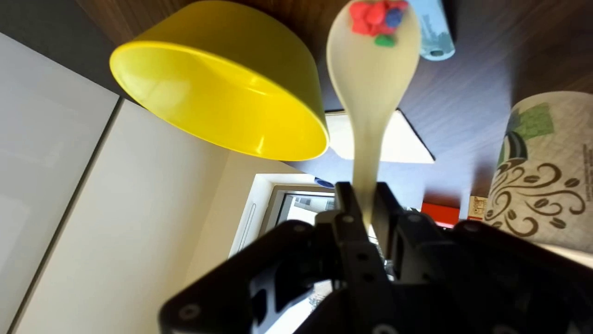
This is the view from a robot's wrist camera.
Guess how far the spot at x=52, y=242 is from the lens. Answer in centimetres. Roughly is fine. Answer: about 140 cm
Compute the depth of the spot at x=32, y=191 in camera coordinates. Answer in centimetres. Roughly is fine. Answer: about 136 cm
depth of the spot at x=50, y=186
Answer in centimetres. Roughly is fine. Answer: about 139 cm
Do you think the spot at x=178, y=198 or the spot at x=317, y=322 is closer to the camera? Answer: the spot at x=317, y=322
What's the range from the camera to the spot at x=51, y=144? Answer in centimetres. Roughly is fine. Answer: about 139 cm
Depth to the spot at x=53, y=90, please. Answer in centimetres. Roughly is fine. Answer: about 139 cm
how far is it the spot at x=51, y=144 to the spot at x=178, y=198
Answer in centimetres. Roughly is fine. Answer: about 58 cm
